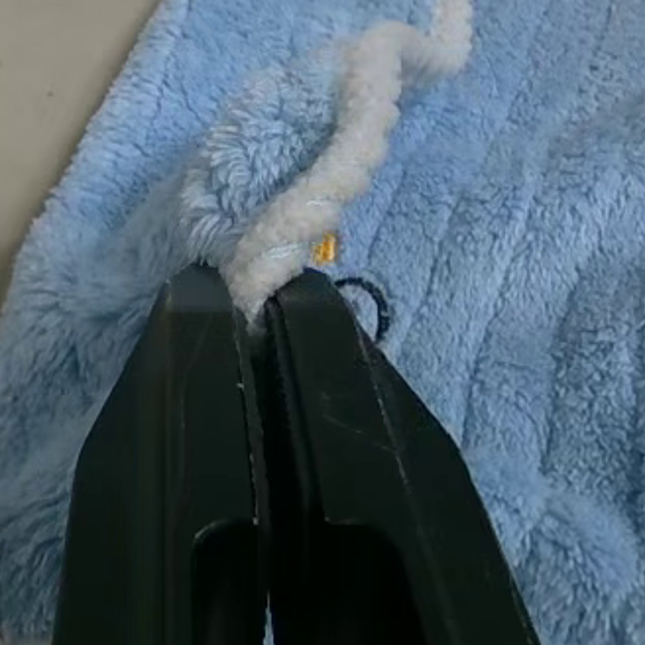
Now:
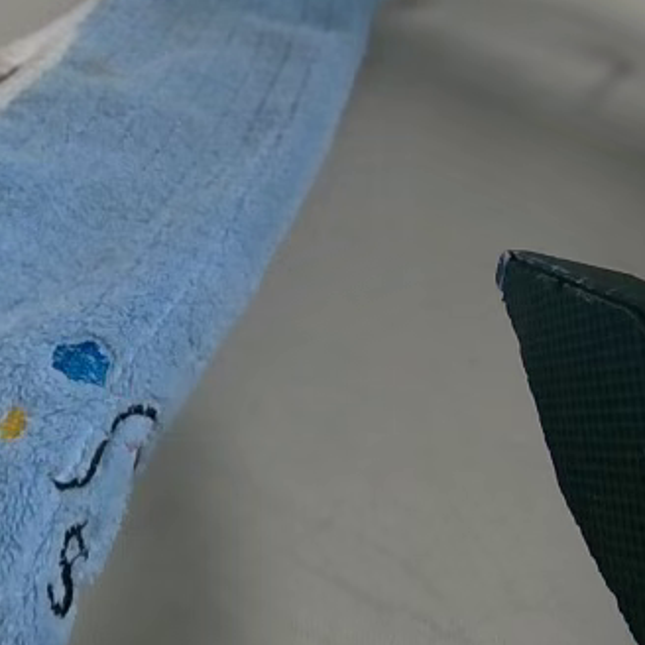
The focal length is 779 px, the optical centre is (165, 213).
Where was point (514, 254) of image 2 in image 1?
on the gripper
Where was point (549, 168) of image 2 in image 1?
out of view
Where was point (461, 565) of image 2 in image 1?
out of view
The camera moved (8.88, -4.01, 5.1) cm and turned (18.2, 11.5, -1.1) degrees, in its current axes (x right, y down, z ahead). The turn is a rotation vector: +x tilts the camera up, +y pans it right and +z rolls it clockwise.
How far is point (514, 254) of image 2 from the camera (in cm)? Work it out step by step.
Same point in image 1: it moves with the camera, so can't triangulate
Depth ≈ 10.1 cm
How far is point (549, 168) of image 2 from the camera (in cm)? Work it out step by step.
Same point in image 1: out of view, so can't triangulate
Depth ≈ 26.8 cm
